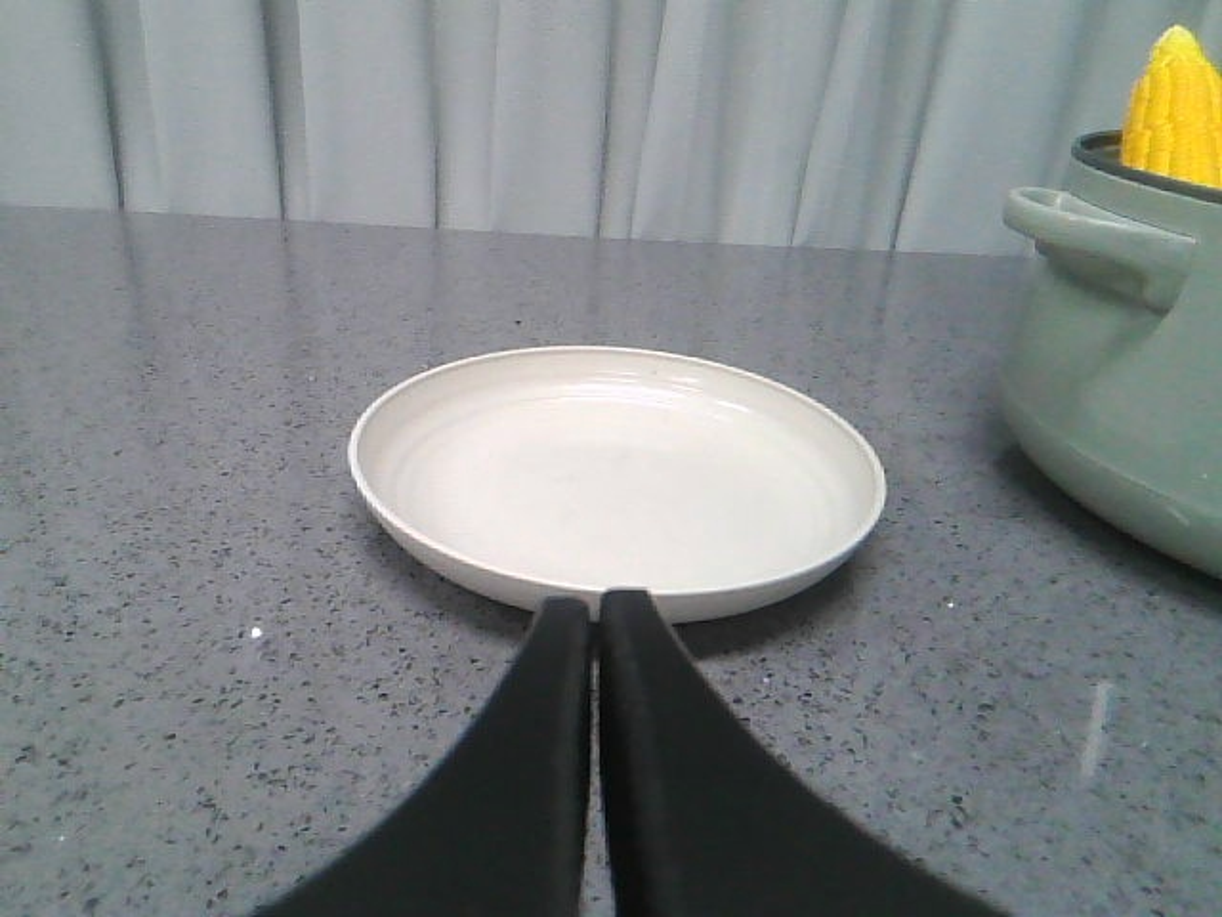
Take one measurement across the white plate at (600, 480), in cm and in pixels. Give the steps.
Actual size: about 18.5 cm
Edges: (350, 460), (883, 503)
Size in pixels = sqrt((883 - 350)^2 + (503 - 460)^2) = 535 px
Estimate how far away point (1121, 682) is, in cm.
29.0
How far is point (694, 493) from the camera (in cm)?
36.7
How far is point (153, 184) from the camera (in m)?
0.74
